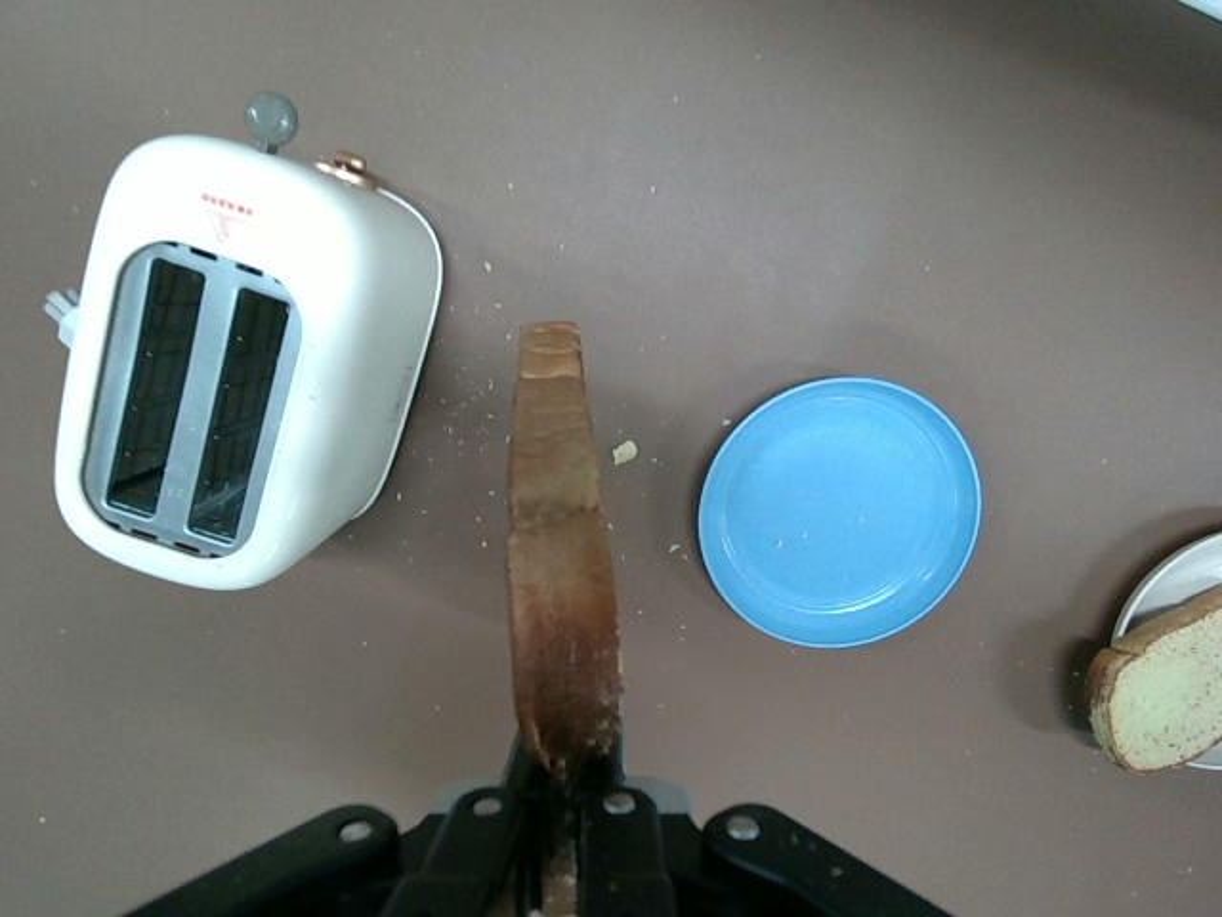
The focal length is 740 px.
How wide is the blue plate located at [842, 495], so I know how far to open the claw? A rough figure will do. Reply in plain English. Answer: 0.20 meters
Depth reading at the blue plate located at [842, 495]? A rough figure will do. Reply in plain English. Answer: About 0.53 meters.
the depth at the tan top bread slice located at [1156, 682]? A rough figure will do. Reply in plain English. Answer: It's about 0.54 meters away.
